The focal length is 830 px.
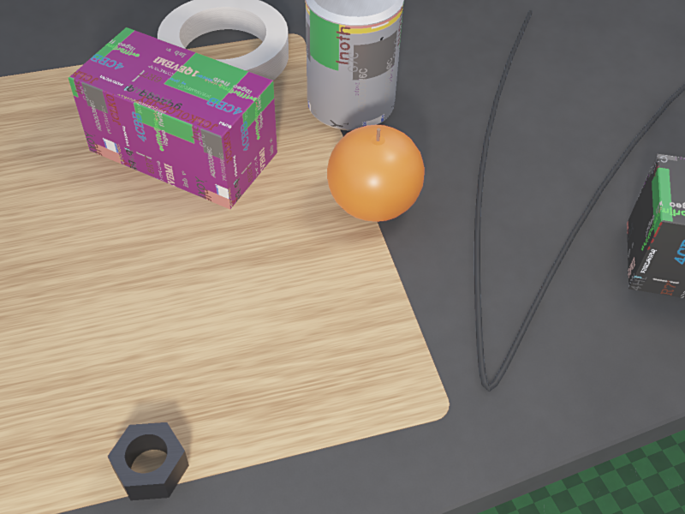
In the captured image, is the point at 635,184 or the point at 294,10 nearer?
the point at 635,184

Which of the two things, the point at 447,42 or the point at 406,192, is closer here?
the point at 406,192

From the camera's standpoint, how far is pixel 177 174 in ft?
2.06

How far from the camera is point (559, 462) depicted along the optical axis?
1.654ft

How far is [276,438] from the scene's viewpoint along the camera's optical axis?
1.672 feet

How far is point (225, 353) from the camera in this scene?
547 millimetres

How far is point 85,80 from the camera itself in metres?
0.60

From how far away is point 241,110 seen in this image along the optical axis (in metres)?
0.59

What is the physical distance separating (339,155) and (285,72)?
176 mm

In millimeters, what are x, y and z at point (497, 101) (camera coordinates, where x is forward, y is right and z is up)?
(707, 132, 132)

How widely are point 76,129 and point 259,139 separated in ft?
0.54

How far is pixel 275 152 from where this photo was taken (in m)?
0.66

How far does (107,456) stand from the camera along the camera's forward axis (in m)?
0.48

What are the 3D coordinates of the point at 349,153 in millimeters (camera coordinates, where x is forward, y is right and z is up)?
(582, 5, 72)

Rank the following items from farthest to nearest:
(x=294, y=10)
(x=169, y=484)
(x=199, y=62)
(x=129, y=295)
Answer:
(x=294, y=10), (x=199, y=62), (x=129, y=295), (x=169, y=484)

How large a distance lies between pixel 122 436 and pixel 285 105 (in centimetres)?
32.9

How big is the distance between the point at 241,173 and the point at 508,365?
24.0cm
